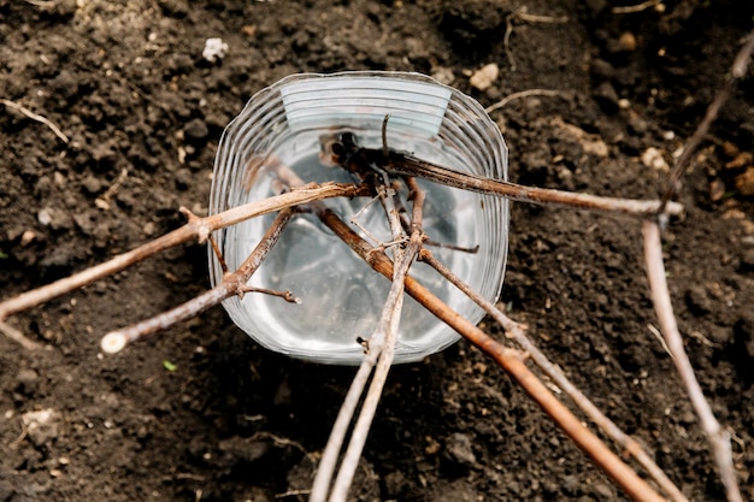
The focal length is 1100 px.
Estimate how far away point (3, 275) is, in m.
0.589
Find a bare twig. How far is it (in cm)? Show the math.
Location: (206, 297)
Endpoints: (110, 353), (293, 211)
Span in pixels = √((293 - 110)² + (353 - 211)²) = 232 px
Physical span ≈ 9.2 cm
Depth = focal length · physical span / span in pixels = 1100 · 9.2 / 232 = 43.6 cm
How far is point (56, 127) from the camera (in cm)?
58.9
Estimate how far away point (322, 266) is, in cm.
60.4
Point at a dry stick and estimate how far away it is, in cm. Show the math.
Location: (523, 192)
Endpoints: (366, 151), (679, 213)
Span in pixels = √((679 - 366)² + (213 - 151)²) = 319 px
Physical span ≈ 13.8 cm
Depth = focal length · physical span / span in pixels = 1100 · 13.8 / 319 = 47.6 cm
